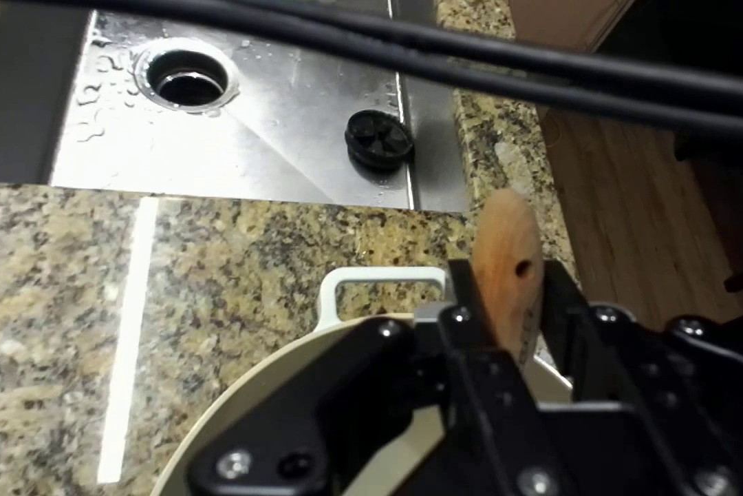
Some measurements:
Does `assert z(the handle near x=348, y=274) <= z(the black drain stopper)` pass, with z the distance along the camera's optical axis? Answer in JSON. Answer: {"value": "yes"}
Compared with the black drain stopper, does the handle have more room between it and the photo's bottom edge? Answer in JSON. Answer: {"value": "no"}
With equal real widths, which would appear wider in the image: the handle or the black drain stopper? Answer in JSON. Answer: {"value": "the handle"}
